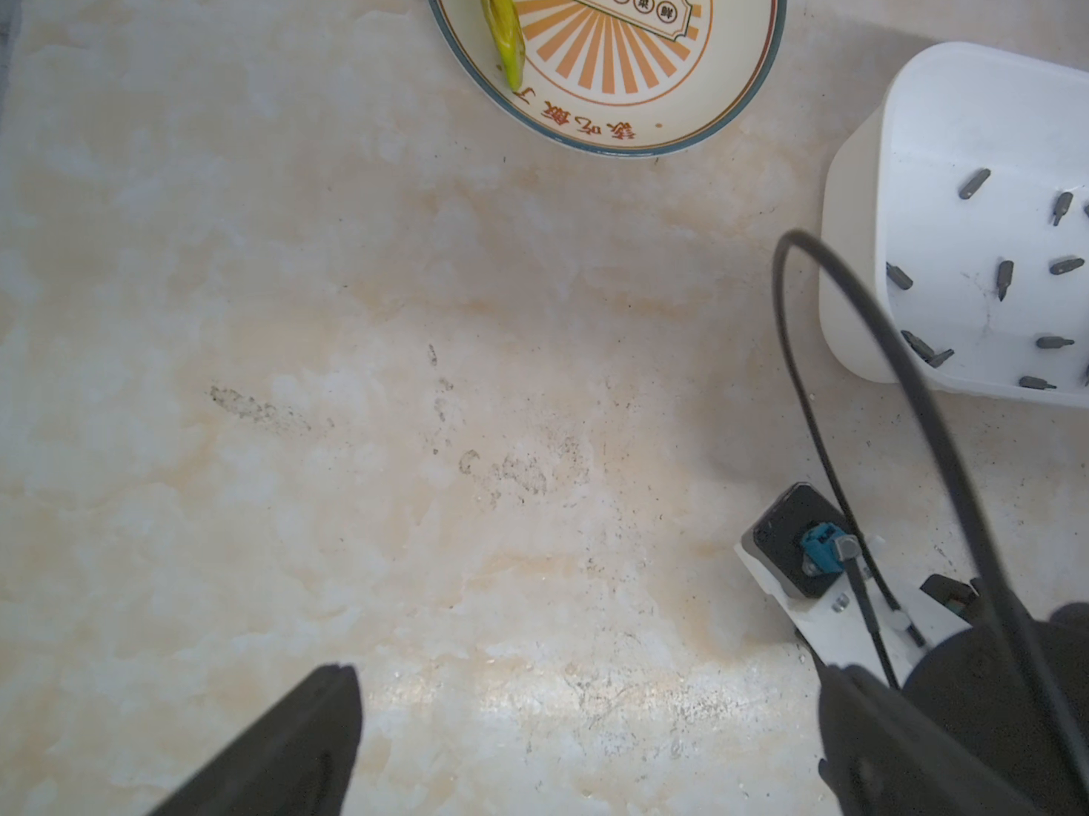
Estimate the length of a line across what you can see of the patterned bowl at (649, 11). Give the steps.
Physical size: about 19.0 cm
Edges: (448, 41), (778, 41)
Size in the image = 778 - 448 = 330 px
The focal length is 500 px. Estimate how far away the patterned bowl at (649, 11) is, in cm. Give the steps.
Distance from the camera = focal length * physical size / size in the image = 500 * 19.0 / 330 = 28.8 cm
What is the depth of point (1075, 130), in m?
0.289
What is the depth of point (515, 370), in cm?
26.6
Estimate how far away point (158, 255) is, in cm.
24.1
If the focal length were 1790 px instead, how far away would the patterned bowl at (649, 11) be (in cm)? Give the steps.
Distance from the camera = focal length * physical size / size in the image = 1790 * 19.0 / 330 = 103.1 cm
